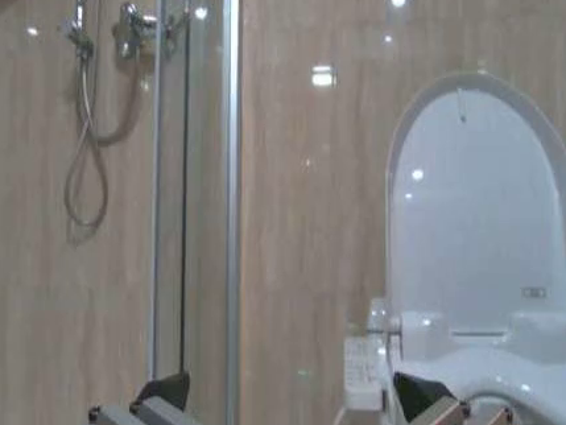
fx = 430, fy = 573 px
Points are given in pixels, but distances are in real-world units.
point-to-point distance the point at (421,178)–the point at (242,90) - 0.59 m
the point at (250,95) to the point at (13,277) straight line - 0.85 m
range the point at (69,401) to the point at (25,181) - 0.54 m
